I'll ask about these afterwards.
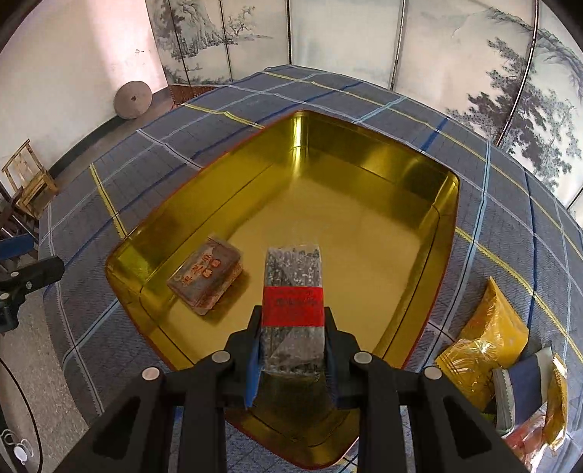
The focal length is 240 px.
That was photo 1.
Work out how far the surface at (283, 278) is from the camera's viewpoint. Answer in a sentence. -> The scene depth at the surface at (283, 278) is 105 millimeters.
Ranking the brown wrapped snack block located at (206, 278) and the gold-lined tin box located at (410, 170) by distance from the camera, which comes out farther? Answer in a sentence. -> Looking at the brown wrapped snack block located at (206, 278) and the gold-lined tin box located at (410, 170), the one further back is the gold-lined tin box.
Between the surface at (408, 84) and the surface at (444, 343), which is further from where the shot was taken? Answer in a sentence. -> Of the surface at (444, 343) and the surface at (408, 84), the more remote from the camera is the surface at (408, 84).
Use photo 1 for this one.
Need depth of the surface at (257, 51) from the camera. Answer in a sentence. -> The surface at (257, 51) sits 964 millimeters from the camera.
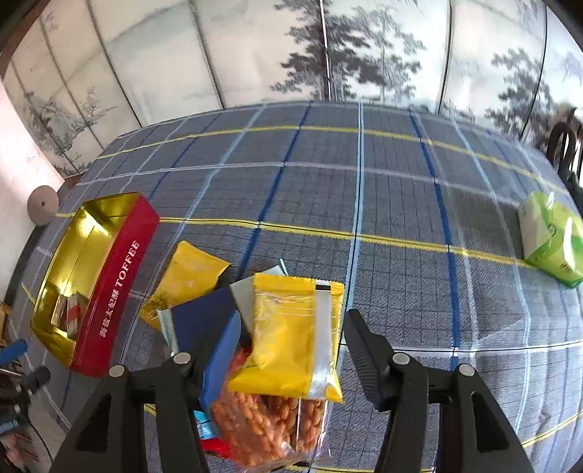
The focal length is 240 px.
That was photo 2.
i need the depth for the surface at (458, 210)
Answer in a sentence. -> The surface at (458, 210) lies at roughly 234 millimeters from the camera.
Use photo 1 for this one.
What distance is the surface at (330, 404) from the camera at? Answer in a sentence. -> Along the camera's viewing axis, the surface at (330, 404) is 114 millimeters out.
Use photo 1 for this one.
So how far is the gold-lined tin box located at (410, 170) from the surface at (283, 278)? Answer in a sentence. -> The distance separating the gold-lined tin box located at (410, 170) and the surface at (283, 278) is roughly 170 millimeters.
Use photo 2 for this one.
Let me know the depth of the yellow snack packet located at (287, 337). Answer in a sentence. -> The yellow snack packet located at (287, 337) sits 142 millimeters from the camera.
